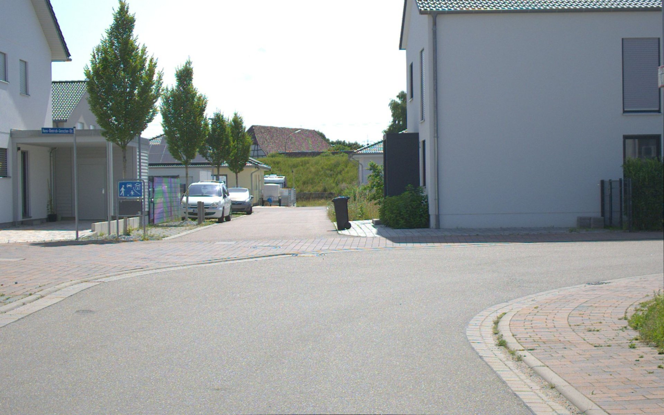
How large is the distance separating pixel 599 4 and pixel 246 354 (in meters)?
24.5

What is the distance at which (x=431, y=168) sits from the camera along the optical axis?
35949 millimetres

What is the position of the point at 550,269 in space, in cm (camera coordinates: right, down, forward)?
(397, 119, 2136)

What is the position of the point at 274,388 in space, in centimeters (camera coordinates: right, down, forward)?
(-42, 140, 903)

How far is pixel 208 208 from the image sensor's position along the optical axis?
163 feet

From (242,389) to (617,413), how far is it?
9.08 ft

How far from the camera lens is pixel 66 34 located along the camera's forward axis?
41332mm

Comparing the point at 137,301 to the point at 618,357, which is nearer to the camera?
the point at 618,357

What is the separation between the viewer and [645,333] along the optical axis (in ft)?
39.3

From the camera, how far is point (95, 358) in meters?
10.4

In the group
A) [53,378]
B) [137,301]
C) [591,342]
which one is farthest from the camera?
[137,301]

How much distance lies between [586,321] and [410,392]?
497 centimetres

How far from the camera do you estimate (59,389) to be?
8.78 meters

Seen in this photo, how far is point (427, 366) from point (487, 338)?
205 cm

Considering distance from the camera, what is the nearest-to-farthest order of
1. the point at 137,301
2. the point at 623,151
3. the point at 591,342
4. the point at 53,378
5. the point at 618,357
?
the point at 53,378
the point at 618,357
the point at 591,342
the point at 137,301
the point at 623,151

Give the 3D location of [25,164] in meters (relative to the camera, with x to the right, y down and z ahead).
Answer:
(-9.53, -1.19, 37.06)

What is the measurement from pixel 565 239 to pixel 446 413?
818 inches

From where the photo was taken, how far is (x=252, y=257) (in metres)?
23.9

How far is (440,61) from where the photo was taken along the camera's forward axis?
32851 millimetres

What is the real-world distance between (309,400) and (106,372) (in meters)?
2.01

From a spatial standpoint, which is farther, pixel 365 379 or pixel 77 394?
pixel 365 379

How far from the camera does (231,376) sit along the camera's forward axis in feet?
31.1

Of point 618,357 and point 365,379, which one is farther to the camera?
point 618,357
